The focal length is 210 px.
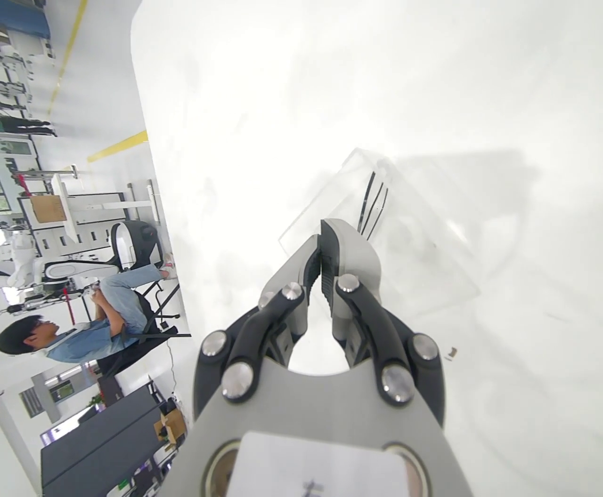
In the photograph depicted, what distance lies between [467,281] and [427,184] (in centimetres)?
6.4

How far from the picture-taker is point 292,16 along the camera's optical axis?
6.51 inches

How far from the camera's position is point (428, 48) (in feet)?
0.387

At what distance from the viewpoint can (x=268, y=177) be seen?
0.701 feet

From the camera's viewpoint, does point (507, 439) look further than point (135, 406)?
No

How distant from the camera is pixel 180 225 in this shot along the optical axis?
1.209 feet

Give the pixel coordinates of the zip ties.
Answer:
[372, 204]

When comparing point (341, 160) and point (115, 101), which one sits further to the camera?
point (115, 101)

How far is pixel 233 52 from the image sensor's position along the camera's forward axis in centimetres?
21.2

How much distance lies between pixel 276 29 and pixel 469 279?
241 mm

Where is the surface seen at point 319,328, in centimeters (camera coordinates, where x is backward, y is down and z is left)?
(-21.2, 9.7, 0.1)

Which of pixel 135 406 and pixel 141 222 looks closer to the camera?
pixel 141 222

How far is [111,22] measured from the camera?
1.962m

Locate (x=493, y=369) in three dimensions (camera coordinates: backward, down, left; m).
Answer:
(-0.128, 0.083, -0.106)

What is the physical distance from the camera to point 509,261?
0.114 metres

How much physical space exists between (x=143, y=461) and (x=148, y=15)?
497.0 cm

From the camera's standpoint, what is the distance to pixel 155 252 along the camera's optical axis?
237.5 centimetres

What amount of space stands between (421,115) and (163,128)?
390 millimetres
